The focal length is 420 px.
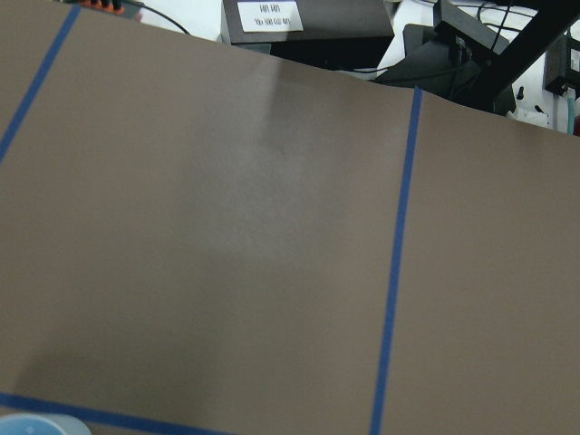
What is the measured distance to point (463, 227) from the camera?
17.88 inches

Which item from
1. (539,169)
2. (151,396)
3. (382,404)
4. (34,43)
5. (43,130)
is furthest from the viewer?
(539,169)

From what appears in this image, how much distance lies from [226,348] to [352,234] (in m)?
0.167

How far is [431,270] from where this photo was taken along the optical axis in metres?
0.431

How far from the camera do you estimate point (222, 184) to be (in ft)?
1.383

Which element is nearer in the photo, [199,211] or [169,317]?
[169,317]

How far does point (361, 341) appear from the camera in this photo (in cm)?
39.5

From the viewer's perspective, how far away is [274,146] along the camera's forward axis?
0.446 m

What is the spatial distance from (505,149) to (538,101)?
24.3 centimetres

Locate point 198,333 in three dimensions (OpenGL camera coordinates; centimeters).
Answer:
(-8.1, -10.5, -37.1)

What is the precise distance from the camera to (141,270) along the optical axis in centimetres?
38.0

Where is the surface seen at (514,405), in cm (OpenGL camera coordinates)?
(21.6, -18.3, -40.1)

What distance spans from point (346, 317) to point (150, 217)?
21.0 cm

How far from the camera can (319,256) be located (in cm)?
41.4

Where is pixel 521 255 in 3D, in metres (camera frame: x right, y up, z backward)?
(0.253, -0.043, -0.456)

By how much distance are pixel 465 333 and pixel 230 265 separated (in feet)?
0.794

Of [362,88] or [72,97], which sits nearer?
[72,97]

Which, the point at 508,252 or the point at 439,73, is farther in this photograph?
the point at 439,73

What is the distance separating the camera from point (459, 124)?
0.497 metres

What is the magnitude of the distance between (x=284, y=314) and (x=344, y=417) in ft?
0.343

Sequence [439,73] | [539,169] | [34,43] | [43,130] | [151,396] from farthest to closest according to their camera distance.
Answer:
[439,73]
[539,169]
[34,43]
[43,130]
[151,396]

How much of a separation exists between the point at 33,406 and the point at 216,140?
0.283 m

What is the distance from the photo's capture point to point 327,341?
0.389 metres
